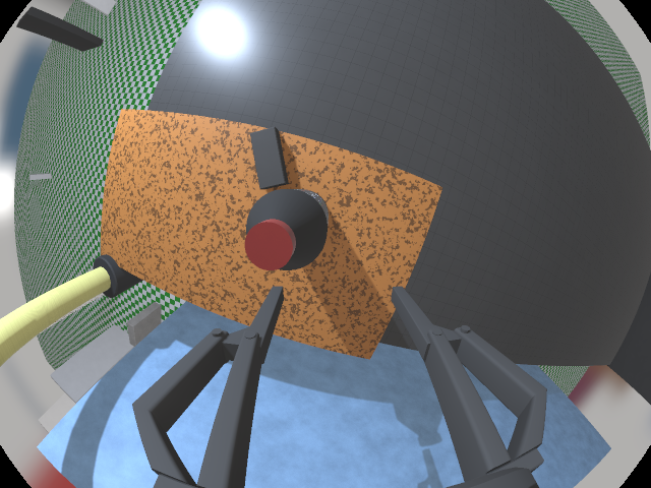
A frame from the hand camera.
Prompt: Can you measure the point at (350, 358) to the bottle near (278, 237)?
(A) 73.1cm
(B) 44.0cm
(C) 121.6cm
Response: (A) 73.1cm

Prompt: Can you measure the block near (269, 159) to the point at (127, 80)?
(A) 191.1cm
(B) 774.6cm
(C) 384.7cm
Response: (A) 191.1cm

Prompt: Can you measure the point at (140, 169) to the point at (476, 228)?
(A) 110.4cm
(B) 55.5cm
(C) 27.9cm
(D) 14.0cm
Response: (B) 55.5cm

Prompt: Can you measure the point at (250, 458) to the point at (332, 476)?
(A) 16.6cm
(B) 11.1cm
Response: (A) 16.6cm

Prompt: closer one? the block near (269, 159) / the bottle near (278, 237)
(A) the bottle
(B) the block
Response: (A) the bottle

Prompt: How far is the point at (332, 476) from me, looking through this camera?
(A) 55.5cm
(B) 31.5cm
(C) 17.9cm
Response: (B) 31.5cm

